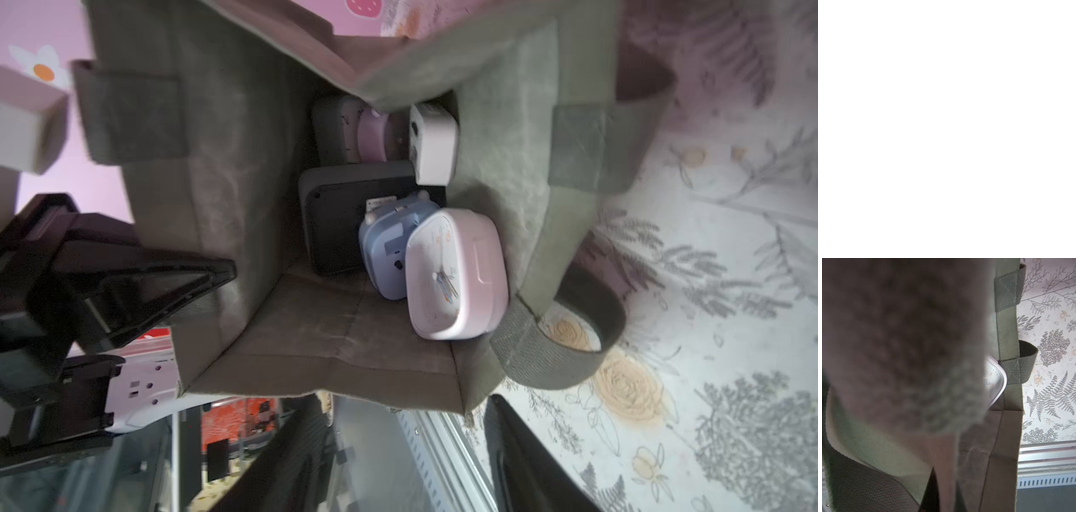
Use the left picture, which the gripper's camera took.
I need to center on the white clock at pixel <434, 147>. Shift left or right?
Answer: right
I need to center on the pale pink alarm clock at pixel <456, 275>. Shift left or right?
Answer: right
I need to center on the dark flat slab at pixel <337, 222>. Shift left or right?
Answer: left
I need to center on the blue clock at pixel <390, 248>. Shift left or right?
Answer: left
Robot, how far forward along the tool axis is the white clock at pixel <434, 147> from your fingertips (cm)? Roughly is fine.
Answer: around 18 cm
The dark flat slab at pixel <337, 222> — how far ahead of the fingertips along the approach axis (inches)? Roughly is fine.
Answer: around 8 in
